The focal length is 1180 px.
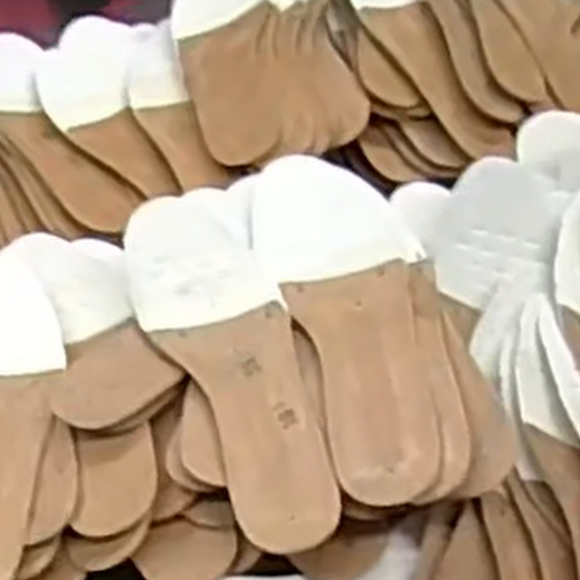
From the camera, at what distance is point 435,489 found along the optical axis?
0.592m

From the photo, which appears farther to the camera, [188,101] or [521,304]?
[188,101]

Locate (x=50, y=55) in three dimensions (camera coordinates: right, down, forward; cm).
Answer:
(-19.8, -19.2, 99.0)

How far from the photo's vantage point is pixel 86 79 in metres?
0.962

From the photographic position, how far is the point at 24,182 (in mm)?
885

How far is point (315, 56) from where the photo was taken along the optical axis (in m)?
0.909

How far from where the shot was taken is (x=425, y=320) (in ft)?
2.184

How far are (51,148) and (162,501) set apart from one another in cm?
37.0

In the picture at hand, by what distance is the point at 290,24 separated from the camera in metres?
0.944

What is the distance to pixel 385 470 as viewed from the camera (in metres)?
0.598

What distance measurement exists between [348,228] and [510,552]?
0.713 feet

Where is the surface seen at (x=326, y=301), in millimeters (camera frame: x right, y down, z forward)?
(21, 7, 687)

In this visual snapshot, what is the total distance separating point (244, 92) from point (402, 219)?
0.232 meters

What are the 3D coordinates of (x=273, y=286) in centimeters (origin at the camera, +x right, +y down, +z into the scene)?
(-1.0, -0.2, 69.8)

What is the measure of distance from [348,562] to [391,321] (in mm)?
137

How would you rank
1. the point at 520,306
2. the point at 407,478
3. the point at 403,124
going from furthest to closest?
the point at 403,124
the point at 520,306
the point at 407,478

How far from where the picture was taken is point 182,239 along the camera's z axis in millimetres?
723

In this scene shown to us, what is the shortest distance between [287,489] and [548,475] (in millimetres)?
143

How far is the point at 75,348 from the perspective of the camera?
2.332 feet

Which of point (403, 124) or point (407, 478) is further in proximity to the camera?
point (403, 124)

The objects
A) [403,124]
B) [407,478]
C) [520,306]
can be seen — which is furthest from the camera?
[403,124]

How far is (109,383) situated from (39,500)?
8.1 cm
